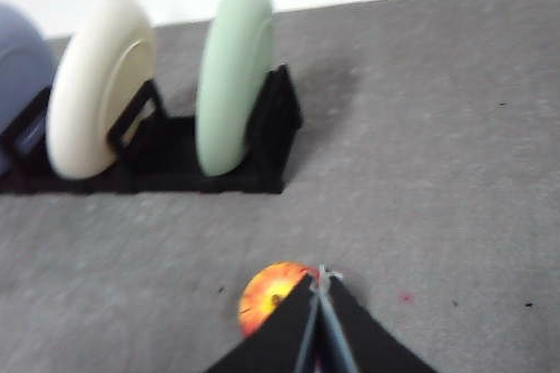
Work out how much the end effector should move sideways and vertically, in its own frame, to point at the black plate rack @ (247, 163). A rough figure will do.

Move the gripper 8 cm to the left and 9 cm down.

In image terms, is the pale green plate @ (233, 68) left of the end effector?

Yes

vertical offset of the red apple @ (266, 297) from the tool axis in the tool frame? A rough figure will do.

In the gripper's own frame, the vertical correction needed to align with the red apple @ (266, 297) is 12 cm down.

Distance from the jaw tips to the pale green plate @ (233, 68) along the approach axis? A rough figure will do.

Around 29 cm to go.

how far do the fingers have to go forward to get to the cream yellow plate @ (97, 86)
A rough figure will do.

33 cm along the approach axis.

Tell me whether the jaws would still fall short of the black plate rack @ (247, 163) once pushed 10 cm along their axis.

Yes

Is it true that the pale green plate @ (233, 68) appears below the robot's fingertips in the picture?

No.

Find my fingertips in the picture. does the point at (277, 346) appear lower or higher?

The point at (277, 346) is lower in the picture.

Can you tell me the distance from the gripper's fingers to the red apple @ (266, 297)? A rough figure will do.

Looks like 22 cm.

